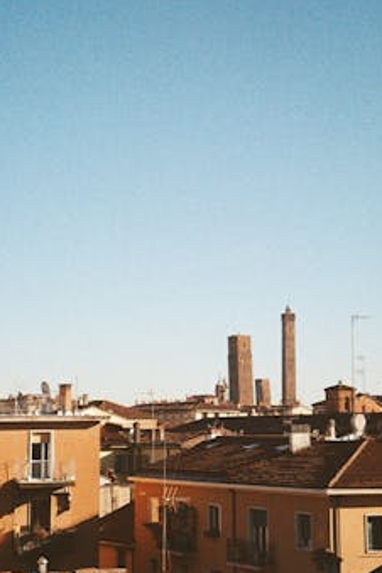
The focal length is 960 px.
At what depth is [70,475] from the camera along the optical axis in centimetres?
3598

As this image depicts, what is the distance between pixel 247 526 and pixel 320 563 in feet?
21.6

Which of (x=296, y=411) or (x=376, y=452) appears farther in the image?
(x=296, y=411)

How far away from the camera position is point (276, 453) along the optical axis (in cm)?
3588

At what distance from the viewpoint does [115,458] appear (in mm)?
48509

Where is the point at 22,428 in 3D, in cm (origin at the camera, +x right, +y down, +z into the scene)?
(-632, 536, 3598)

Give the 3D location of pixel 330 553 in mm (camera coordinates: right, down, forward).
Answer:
(3938, 7583, 27501)

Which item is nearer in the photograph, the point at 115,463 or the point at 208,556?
the point at 208,556

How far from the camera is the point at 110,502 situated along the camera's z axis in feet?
143

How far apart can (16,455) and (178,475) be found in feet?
21.7

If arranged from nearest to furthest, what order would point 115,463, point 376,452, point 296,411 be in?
point 376,452 < point 115,463 < point 296,411

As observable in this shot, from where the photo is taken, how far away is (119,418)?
62646 millimetres

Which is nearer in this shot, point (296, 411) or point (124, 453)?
point (124, 453)

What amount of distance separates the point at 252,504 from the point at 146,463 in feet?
30.3

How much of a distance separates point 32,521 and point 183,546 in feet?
18.9

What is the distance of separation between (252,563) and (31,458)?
30.1 feet

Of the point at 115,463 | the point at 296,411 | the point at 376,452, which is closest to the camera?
the point at 376,452

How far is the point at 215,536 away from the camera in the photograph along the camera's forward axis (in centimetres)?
3512

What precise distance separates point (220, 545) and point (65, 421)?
740cm

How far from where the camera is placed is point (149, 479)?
130 feet

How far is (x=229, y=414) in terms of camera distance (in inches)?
3075

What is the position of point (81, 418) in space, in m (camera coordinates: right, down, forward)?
(-4.19, 5.09, 36.85)

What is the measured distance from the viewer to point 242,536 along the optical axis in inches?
1323
